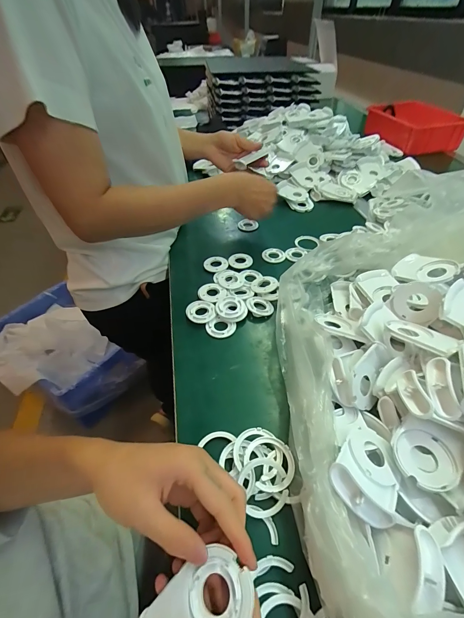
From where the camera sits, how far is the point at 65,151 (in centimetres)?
33.7

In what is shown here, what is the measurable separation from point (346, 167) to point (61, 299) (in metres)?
1.33

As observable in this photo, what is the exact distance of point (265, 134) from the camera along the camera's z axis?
2.974ft

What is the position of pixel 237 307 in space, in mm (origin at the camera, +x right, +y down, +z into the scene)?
(8, -2, 456)

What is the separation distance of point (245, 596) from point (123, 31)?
2.028ft

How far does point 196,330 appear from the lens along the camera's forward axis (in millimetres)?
441

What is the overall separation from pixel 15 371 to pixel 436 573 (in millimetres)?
1202

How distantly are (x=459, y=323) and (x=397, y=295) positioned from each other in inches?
3.02

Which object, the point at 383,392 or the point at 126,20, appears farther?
the point at 126,20

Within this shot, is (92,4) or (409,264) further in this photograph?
(409,264)

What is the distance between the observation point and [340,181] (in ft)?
2.58

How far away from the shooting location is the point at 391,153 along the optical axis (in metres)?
0.97

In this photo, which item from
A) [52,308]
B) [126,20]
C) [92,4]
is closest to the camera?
[92,4]

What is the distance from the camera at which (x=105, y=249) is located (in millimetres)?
511

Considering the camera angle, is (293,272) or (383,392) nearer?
(383,392)

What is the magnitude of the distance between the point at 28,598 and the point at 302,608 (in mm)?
278

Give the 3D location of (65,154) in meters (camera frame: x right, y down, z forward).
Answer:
(-0.190, -0.178, 0.339)

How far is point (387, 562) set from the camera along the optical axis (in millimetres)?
224

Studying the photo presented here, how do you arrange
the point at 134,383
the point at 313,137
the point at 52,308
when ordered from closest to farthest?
1. the point at 313,137
2. the point at 134,383
3. the point at 52,308

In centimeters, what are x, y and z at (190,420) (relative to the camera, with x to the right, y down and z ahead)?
(-4.9, 13.0, 34.6)

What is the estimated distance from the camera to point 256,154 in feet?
1.94

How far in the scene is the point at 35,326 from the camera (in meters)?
1.18

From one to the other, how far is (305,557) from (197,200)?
1.456 feet
